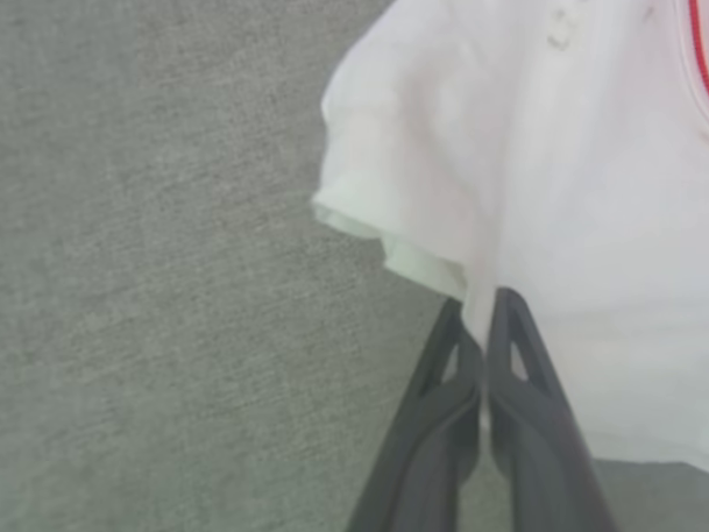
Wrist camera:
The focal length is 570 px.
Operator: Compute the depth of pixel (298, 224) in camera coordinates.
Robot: 15.0 centimeters
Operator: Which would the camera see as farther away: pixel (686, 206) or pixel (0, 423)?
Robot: pixel (0, 423)
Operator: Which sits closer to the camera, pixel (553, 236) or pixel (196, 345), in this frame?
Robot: pixel (553, 236)
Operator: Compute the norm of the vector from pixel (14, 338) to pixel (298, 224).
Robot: 7.3 centimeters
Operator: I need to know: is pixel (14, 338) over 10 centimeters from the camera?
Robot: yes
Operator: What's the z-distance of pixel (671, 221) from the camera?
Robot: 11.7 centimeters
